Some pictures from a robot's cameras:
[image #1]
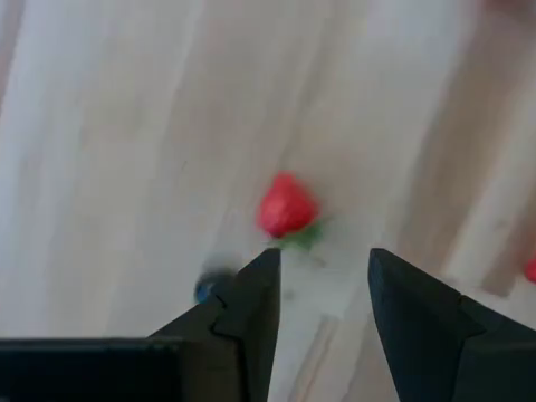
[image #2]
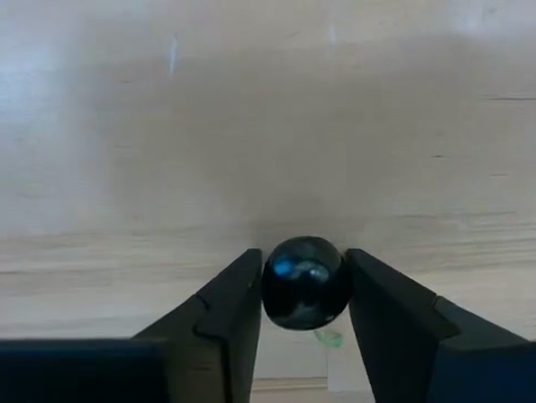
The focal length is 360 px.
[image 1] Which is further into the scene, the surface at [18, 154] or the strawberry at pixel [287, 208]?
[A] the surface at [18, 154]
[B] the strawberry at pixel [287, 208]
A
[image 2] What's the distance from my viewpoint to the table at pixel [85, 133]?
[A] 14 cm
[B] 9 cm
B
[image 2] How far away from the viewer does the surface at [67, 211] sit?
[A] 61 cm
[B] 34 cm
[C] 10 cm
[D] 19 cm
C
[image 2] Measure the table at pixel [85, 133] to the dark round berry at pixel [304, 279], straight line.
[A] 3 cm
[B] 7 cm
B
